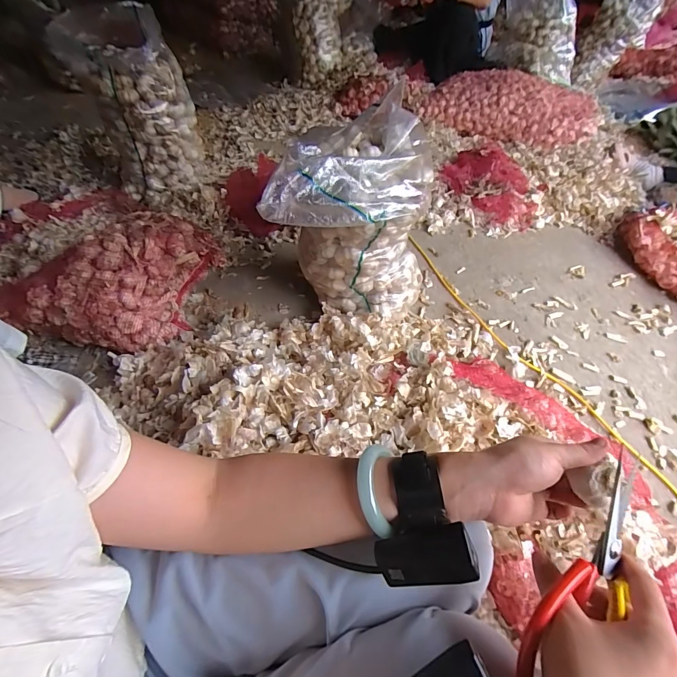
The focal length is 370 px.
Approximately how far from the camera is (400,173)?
72.3 centimetres

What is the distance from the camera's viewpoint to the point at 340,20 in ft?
6.352

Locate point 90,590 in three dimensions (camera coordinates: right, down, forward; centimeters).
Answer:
(-16.1, 16.4, 24.3)

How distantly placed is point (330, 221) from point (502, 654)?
60.4 centimetres

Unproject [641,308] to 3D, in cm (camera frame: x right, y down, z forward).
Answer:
(93.8, -9.4, 115.6)

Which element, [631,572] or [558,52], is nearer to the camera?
[631,572]

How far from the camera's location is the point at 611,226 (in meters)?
1.386

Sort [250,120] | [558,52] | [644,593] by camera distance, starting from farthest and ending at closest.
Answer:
[558,52] → [250,120] → [644,593]

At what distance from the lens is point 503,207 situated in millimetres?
1393

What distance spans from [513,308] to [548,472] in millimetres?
946

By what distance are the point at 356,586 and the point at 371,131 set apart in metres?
0.839

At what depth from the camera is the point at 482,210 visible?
54.90 inches

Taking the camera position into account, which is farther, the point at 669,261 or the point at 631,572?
the point at 669,261

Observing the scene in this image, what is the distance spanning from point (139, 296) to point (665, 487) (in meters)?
1.229

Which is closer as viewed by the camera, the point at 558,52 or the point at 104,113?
the point at 104,113

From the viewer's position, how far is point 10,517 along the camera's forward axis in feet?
0.593

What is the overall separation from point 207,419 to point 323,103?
1708 millimetres

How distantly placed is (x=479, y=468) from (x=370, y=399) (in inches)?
20.15

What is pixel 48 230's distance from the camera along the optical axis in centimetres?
105.4

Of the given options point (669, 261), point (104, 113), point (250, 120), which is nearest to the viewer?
point (104, 113)

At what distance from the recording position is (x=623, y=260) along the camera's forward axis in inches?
51.16

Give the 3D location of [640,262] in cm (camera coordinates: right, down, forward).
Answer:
(102.0, -25.7, 125.8)

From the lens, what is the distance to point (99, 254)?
82.4cm
